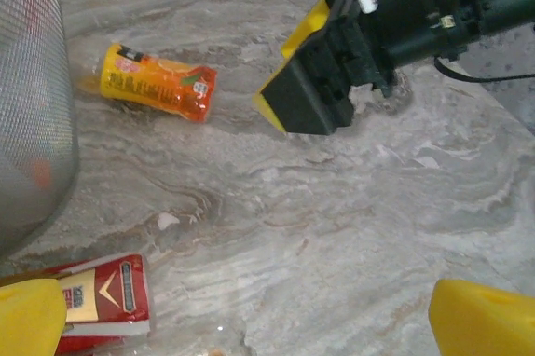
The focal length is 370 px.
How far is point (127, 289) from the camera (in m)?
0.275
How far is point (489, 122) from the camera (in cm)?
57.8
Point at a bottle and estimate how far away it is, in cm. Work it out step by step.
Location: (171, 87)
Opposite edges: (97, 66), (210, 97)
Size in the image = sqrt((210 - 97)**2 + (97 - 66)**2) = 117 px
Real size ~ 12.6 cm
Depth = focal length * real size / size in the image = 370 * 12.6 / 117 = 39.8 cm
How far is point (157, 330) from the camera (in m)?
0.324
